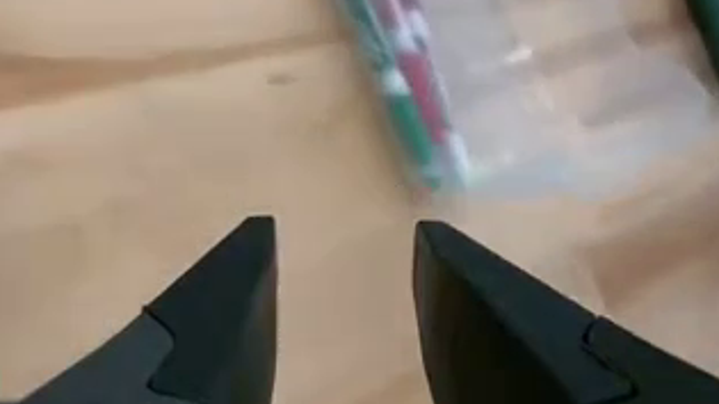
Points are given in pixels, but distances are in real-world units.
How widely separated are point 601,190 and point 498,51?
0.10 metres

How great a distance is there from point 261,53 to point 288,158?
4.9 cm

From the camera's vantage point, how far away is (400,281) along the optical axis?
0.35 metres

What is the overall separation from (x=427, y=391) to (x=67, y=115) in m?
0.20

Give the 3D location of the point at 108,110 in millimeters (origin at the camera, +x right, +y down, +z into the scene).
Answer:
(-97, -35, 276)

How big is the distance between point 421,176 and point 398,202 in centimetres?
1.7

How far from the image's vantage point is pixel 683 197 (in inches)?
19.58

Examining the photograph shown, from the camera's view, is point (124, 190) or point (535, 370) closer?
point (535, 370)

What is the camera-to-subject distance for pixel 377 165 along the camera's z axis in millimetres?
350

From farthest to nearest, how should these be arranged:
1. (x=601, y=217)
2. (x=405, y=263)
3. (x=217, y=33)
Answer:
(x=601, y=217) → (x=405, y=263) → (x=217, y=33)

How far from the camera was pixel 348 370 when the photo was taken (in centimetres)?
32.0

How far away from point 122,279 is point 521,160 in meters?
0.23

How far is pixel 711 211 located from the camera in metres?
0.51

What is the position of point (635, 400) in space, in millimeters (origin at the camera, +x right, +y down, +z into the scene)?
(22, 16, 63)

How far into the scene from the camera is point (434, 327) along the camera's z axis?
3.85 inches

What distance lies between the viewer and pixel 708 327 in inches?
18.97

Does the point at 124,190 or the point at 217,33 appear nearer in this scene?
the point at 124,190

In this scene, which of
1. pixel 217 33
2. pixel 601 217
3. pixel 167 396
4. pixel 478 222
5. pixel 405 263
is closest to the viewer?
pixel 167 396

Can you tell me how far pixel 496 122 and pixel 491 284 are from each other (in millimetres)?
329

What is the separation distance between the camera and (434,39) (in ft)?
1.28

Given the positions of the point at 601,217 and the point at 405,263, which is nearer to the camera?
the point at 405,263

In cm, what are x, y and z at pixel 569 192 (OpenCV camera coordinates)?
(11.7, -0.6, 43.0)

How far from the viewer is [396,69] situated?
350 mm
